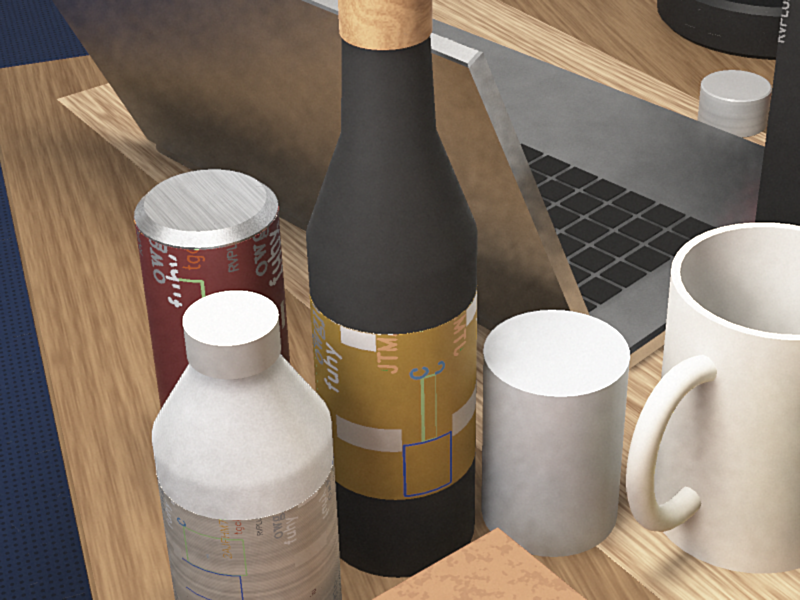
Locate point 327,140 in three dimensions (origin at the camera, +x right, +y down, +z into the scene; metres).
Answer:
(-0.032, -0.070, 0.670)

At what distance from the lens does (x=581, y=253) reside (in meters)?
0.749

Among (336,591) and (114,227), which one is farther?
(114,227)

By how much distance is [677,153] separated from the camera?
83.2 centimetres

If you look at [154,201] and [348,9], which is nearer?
[348,9]

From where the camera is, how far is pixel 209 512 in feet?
1.601

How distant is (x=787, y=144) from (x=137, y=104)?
1.185 ft

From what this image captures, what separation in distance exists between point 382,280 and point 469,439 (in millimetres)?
90

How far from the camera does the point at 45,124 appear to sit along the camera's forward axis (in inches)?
35.51

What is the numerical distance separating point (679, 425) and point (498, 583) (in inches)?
3.73

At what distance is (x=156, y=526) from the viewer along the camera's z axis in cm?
61.2

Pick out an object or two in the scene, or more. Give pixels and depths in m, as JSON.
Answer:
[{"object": "bottle", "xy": [395, 303], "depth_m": 0.514}, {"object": "cylinder", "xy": [553, 430], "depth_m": 0.558}]

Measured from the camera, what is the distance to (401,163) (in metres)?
0.499

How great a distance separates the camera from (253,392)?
0.479 metres

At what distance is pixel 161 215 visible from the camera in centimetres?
55.2

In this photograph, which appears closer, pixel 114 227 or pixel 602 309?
pixel 602 309

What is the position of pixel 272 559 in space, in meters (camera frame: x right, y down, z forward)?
(-0.042, 0.085, 0.500)

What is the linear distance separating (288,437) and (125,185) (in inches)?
15.31
